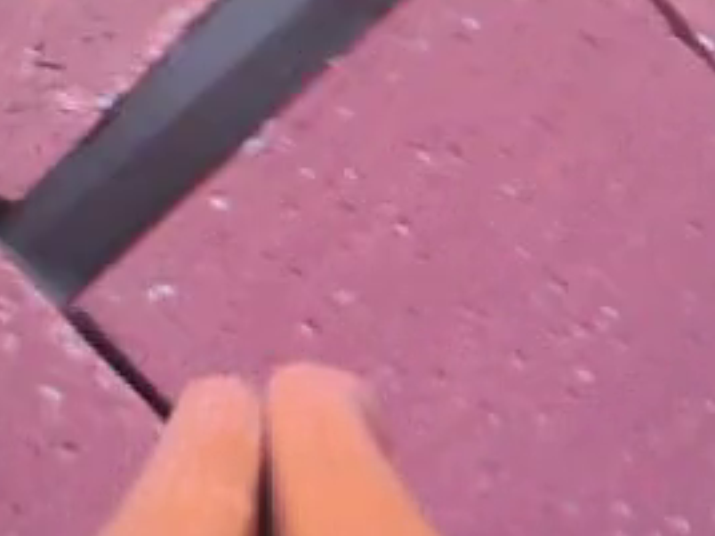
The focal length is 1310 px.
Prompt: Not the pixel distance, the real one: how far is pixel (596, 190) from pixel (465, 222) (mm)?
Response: 27

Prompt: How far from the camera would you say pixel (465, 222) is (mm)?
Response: 238

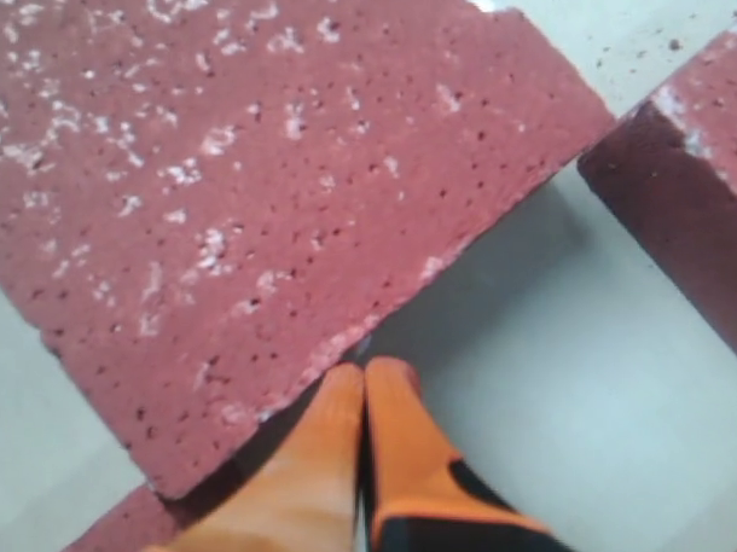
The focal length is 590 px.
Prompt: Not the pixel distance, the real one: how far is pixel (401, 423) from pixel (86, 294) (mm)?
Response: 75

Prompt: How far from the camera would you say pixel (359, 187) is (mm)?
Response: 127

